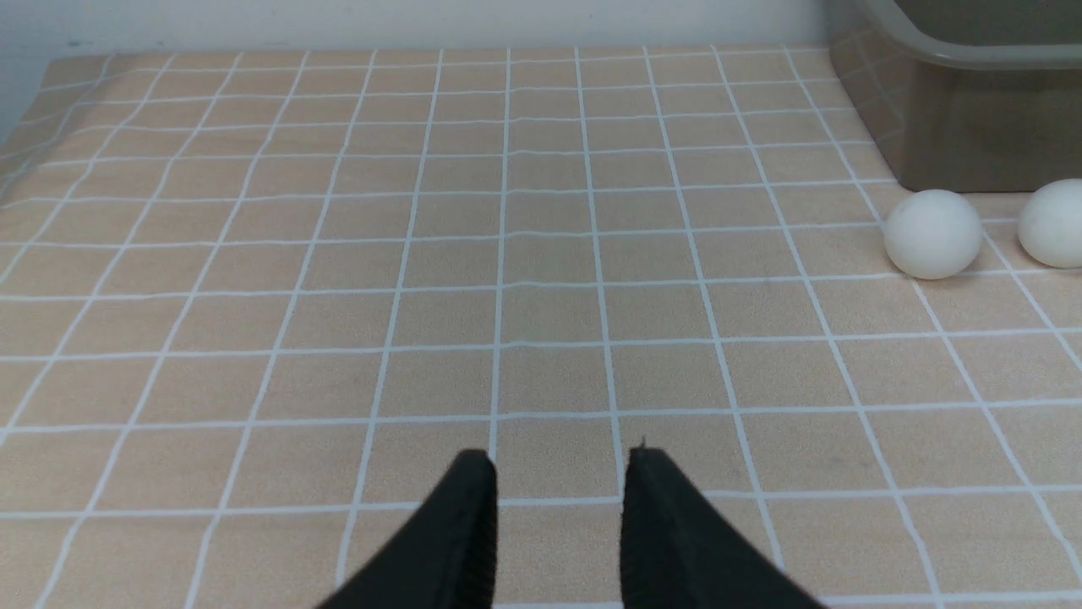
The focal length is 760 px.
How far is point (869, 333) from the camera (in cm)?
33.2
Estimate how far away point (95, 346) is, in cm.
33.4
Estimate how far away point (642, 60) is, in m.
0.53
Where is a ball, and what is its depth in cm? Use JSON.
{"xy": [933, 231], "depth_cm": 33.7}
